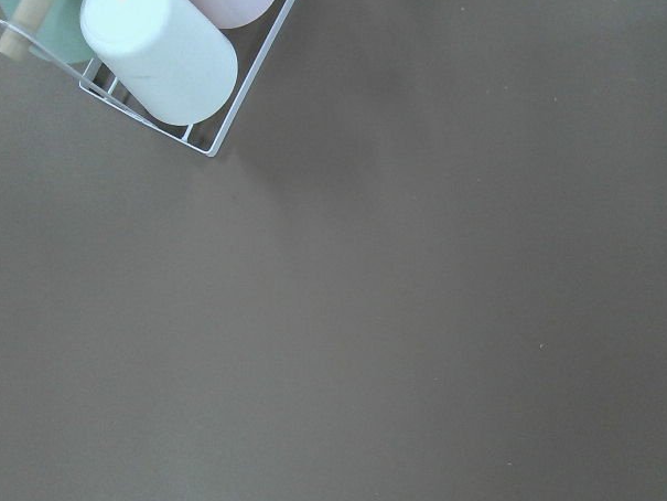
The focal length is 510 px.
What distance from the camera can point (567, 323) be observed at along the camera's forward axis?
41.7cm

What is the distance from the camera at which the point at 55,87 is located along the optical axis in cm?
44.3

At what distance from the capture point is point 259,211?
43.2 cm

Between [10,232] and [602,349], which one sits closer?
[602,349]

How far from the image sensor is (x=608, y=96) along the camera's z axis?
0.420 m

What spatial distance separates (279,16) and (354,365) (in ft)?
0.985

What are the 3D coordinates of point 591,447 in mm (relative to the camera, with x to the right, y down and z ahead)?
(208, 159, 413)

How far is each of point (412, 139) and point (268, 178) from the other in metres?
0.125

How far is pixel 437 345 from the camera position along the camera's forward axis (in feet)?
1.383

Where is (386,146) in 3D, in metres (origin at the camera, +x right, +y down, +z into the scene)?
(0.044, -0.087, 0.428)

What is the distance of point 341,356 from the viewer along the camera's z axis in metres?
0.425

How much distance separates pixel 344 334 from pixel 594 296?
0.672 feet

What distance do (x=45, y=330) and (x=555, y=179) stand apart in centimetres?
44.7

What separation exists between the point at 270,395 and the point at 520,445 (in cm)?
20.8

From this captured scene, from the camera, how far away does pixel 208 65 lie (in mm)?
322

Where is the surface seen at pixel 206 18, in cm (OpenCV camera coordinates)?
(-8.5, -15.5, 34.3)

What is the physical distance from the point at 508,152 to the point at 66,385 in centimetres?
42.1

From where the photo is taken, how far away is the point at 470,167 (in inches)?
16.69

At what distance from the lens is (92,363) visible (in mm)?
436
